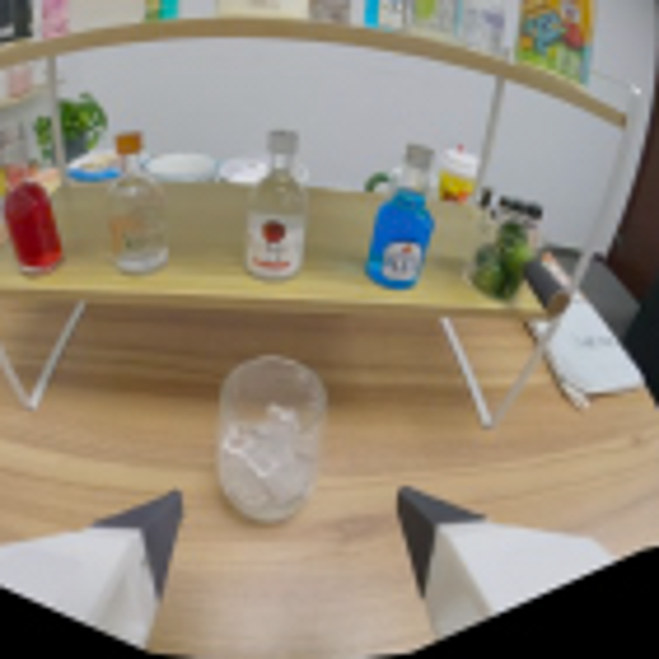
Measured from the camera, is the spot at [399, 605] farther than the spot at [324, 128]? Yes or no?

no

Which of the two, the spot at [441, 147] or the spot at [119, 39], is further from the camera?

the spot at [441, 147]

How far are the spot at [558, 30] and the spot at [399, 605] from each other?

about 41.1 cm

Pick the nearer of the spot at [521, 488] and the spot at [558, 30].

the spot at [558, 30]

60 cm — is the spot at [44, 338] closer than that to the camera? Yes or no?

yes

What's the spatial distance between the spot at [521, 488] and the spot at [324, 128]?

about 191.9 cm

Based on this photo, what's the distance between the spot at [441, 147] and the spot at [44, 338]?

about 210.1 cm

